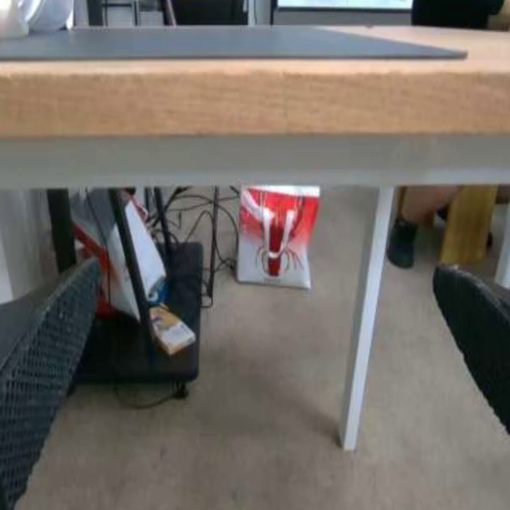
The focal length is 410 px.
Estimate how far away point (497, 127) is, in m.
0.173
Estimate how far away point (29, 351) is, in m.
0.079
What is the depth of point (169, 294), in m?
1.370
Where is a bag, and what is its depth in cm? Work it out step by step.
Position in the image: (277, 213)
Edge pixels: (239, 230), (309, 237)
Size in the image = √((309 − 239)² + (237 − 230)²) = 70 px
Real size ≈ 26.2 cm
Distance from the camera = focal length × real size ÷ size in the image = 410 × 26.2 ÷ 70 = 153.5 cm
